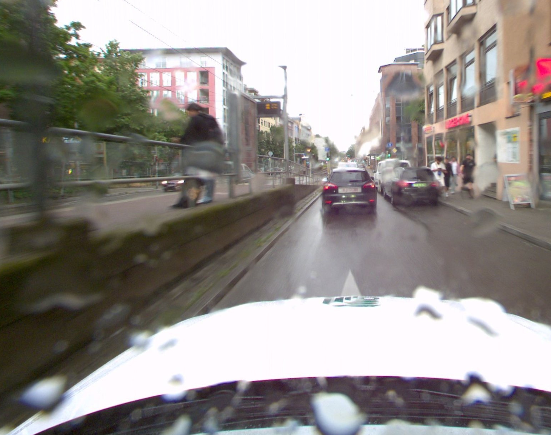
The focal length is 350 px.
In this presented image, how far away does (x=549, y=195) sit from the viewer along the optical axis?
8.71m

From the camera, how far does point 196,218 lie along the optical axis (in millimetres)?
4905

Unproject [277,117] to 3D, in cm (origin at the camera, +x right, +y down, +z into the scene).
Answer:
(11, -363, 1256)

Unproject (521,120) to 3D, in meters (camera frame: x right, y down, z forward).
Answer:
(7.67, -2.91, 9.23)

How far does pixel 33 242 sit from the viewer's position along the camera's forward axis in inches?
113

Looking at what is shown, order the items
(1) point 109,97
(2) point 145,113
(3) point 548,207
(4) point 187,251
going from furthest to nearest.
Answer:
(2) point 145,113
(1) point 109,97
(3) point 548,207
(4) point 187,251

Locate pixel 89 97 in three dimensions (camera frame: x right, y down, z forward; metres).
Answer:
(-9.78, -6.54, 20.41)

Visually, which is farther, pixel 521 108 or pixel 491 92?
pixel 491 92

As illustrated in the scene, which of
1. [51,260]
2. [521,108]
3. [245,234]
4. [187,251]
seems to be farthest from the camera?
[521,108]

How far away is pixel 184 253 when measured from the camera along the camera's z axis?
195 inches

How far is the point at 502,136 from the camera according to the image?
1068 cm

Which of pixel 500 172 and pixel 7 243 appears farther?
pixel 500 172

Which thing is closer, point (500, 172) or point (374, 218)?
point (374, 218)

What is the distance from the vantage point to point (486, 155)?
13.1m

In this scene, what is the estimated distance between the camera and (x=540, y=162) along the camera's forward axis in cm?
851

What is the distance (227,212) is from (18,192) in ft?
11.2

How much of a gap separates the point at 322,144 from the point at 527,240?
3137 cm

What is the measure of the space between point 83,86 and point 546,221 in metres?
21.3

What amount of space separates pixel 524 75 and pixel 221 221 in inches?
354

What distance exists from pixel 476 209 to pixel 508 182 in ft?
4.05

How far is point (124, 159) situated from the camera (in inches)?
1413

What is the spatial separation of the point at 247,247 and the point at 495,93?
11.1 metres

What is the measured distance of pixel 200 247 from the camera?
5323 mm
